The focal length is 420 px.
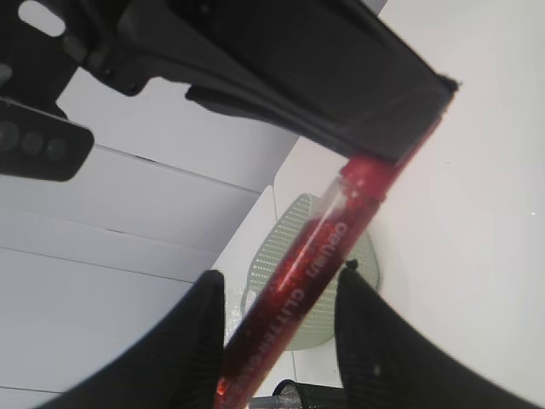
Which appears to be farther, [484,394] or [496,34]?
[496,34]

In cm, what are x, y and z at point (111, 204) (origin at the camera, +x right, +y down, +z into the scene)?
(-39.8, 3.4, 104.2)

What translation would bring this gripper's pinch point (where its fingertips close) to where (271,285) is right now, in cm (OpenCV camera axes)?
(-0.3, -1.1, -1.1)

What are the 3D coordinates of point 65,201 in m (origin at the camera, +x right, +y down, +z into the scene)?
(-0.501, 0.027, 1.022)

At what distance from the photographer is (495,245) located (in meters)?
0.385

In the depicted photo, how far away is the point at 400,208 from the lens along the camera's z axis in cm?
51.5

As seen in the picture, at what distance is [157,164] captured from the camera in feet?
3.096

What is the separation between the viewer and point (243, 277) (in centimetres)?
91.5

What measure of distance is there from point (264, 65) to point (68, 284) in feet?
4.147

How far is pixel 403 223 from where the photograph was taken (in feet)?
1.653

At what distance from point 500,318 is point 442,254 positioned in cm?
8.9

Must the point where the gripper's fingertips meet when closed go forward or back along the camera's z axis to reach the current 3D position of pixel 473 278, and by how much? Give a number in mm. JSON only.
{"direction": "forward", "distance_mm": 275}

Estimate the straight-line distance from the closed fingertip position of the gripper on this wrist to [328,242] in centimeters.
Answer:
2.9

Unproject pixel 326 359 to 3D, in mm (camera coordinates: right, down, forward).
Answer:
(72, 227, 569)

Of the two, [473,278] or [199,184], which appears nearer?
[473,278]

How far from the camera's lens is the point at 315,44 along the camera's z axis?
0.093 m

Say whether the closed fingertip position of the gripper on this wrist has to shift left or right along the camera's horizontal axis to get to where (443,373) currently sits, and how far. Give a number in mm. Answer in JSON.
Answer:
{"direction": "right", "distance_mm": 26}

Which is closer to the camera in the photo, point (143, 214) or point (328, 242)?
point (328, 242)

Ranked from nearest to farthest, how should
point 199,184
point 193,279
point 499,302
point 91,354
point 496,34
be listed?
point 499,302 < point 496,34 < point 199,184 < point 91,354 < point 193,279

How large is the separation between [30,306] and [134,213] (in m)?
0.376

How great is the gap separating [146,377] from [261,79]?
65mm

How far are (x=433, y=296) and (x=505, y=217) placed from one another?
0.354 feet

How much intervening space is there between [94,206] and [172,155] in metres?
0.278

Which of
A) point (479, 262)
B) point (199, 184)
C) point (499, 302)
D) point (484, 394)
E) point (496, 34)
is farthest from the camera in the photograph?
point (199, 184)

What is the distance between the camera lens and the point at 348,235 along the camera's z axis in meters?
0.104

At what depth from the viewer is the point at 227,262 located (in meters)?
1.034

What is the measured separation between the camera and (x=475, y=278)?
0.393 m
